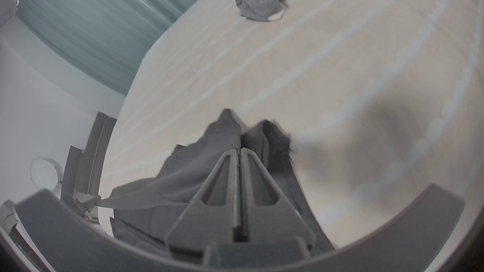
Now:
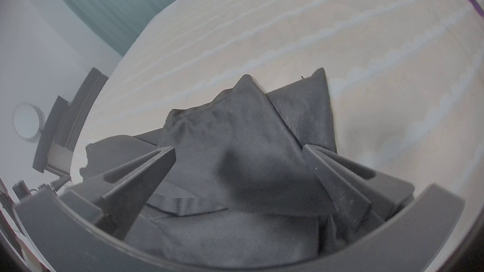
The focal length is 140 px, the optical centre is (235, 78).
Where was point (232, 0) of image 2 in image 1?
[209, 37]
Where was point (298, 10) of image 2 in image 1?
[269, 45]
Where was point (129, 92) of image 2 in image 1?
[136, 143]
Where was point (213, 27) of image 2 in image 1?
[196, 72]
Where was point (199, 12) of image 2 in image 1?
[182, 52]
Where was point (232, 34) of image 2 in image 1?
[212, 81]
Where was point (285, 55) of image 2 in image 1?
[259, 105]
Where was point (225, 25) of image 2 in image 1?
[205, 69]
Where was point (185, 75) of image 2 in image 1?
[179, 128]
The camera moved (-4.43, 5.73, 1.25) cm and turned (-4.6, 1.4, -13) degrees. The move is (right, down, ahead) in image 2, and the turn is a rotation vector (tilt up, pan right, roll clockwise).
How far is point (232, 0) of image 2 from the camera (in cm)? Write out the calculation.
In image 1: (209, 37)
Lens distortion: too large to triangulate
Depth by eye ~ 37.8 cm
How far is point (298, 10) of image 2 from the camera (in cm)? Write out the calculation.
In image 1: (269, 45)
Lens distortion: too large to triangulate
Depth by eye ~ 21.6 cm
